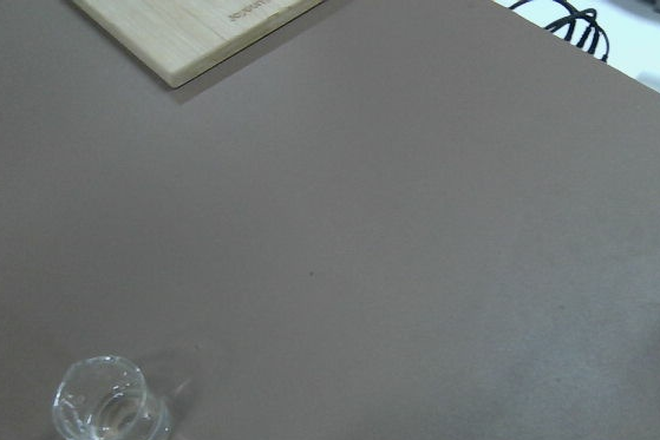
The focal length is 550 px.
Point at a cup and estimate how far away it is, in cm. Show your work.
Pixel: (109, 413)
Opposite edges: (60, 383), (169, 433)
Apparent span = sqrt((169 - 60)^2 + (433 - 383)^2) = 120 px
True span: about 7.2 cm
Distance = focal length * true span / apparent span = 550 * 7.2 / 120 = 33.0 cm
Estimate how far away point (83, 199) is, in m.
0.435
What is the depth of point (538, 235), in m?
0.406
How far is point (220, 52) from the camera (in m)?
0.499
